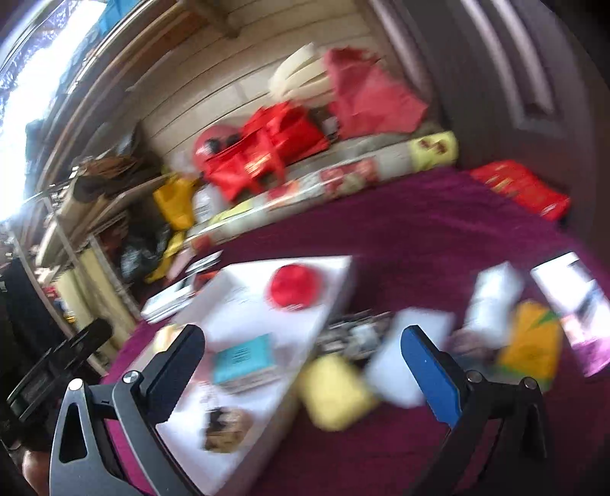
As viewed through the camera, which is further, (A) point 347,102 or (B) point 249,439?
(A) point 347,102

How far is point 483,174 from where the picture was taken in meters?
0.53

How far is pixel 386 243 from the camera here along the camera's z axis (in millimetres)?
356

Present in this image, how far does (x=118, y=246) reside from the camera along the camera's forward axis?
94.8 centimetres

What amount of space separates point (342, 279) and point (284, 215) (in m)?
0.41

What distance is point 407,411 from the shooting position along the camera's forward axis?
0.14 m

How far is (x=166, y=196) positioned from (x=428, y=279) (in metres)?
0.98

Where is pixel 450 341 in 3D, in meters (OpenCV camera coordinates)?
(0.124, 0.070, 0.160)

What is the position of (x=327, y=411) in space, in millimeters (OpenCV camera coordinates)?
(19, 115, 149)

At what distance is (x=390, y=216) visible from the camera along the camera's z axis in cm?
42.5

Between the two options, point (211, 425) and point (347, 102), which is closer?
point (211, 425)

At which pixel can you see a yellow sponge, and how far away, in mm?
(332, 393), 159 mm

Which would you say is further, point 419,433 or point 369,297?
point 369,297

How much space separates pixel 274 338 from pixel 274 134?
1.964 ft

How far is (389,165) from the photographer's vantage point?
54.8 cm

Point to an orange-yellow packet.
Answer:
[530,343]

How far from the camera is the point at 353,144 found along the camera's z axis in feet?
2.11

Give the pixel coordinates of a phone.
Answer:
(572,290)

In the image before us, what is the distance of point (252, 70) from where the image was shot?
0.80 meters

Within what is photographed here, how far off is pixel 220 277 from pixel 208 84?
1.00 metres
